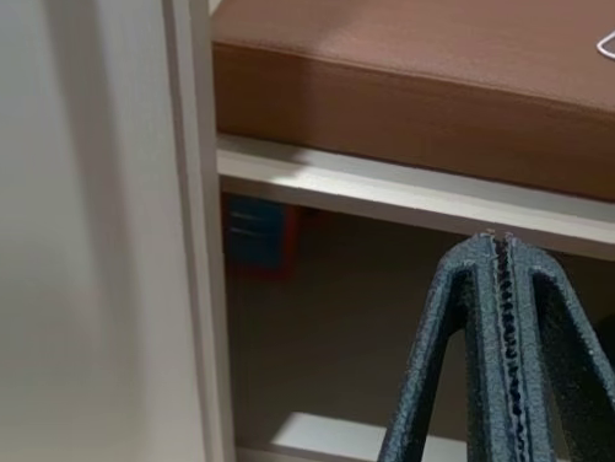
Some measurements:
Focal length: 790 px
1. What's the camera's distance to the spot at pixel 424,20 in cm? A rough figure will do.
71
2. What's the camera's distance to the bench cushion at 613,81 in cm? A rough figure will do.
64
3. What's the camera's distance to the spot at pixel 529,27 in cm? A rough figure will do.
71
